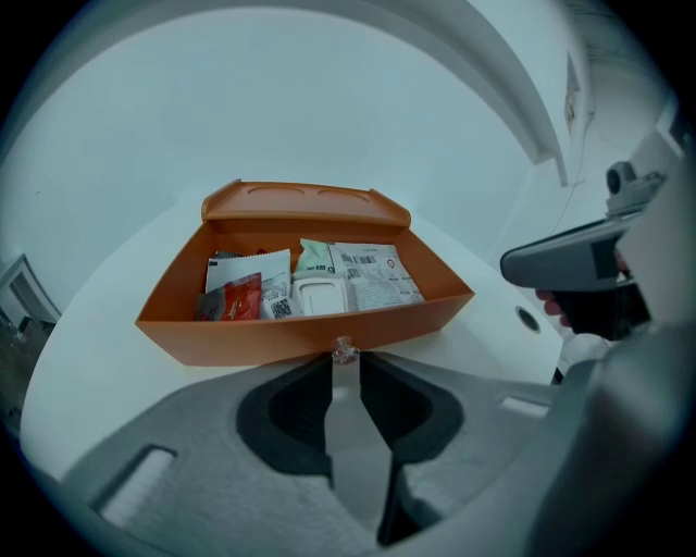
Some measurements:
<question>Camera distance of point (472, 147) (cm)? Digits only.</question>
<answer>39</answer>
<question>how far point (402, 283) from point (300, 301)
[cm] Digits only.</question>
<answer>11</answer>
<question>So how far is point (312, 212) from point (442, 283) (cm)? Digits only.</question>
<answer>15</answer>
